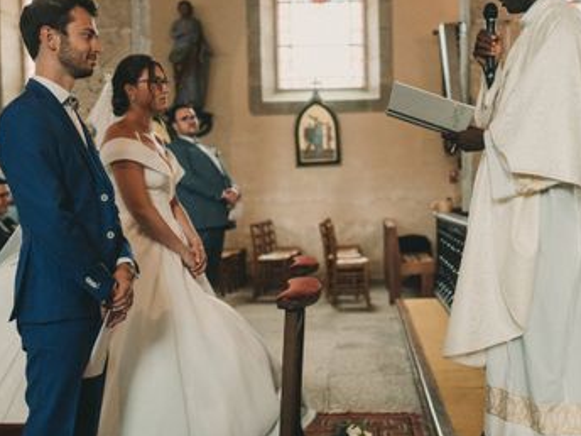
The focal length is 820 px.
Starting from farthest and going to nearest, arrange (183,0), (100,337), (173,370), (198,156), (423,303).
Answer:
(183,0)
(423,303)
(198,156)
(173,370)
(100,337)

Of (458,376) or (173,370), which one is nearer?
(173,370)

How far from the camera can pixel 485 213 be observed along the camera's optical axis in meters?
2.83

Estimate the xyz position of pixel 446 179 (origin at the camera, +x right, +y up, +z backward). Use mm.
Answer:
(2024, 492, -10550)

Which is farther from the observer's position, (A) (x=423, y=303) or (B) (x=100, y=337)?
(A) (x=423, y=303)

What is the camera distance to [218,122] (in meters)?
10.7

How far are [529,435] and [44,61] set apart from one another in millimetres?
1928

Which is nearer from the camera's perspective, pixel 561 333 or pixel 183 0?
pixel 561 333

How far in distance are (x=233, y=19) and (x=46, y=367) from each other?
29.5 feet

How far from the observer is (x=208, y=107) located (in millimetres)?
10730

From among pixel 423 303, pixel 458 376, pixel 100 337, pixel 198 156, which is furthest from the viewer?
pixel 423 303

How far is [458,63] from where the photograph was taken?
317 inches

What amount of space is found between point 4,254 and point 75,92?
305 centimetres

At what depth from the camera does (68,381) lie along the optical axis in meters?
2.24

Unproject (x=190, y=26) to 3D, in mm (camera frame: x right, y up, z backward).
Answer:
(-1247, 2394, -10406)

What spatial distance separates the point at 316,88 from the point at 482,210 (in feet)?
26.6

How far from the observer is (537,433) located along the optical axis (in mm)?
2703

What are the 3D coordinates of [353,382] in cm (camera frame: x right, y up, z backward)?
(39, -102, -509)

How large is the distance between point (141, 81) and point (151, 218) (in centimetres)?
54

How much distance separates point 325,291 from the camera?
9347 millimetres

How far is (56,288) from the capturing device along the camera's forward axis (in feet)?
7.29

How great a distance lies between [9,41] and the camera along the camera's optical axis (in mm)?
11099

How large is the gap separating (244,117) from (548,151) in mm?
8287
